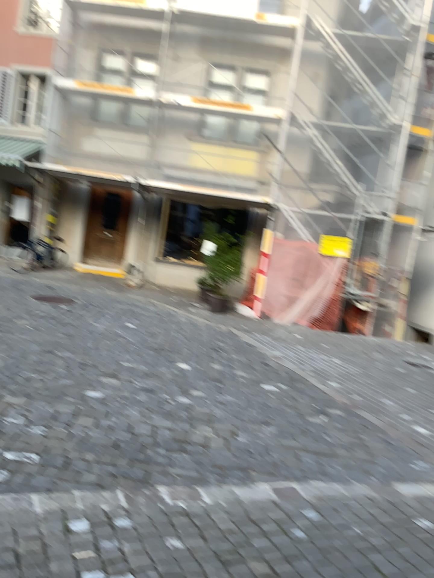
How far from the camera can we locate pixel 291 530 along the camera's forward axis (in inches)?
102

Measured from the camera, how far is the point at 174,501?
8.76ft

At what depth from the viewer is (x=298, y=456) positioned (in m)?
3.62

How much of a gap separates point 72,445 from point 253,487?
3.94ft

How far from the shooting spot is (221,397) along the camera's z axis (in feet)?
15.3

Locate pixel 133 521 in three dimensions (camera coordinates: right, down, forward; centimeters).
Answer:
(-42, 120, 241)

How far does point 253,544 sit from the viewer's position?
241 centimetres

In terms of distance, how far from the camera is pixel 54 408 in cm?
366

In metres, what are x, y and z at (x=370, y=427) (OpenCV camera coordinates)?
(1.47, 1.37, 4.55)

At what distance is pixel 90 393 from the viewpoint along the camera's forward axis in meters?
4.12

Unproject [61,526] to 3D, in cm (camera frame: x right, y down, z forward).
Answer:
(-74, 116, 228)

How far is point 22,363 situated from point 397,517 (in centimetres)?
344

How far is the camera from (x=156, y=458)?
3162mm

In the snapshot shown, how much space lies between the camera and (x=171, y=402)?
4293 mm

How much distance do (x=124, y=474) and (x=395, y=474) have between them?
2.02 m
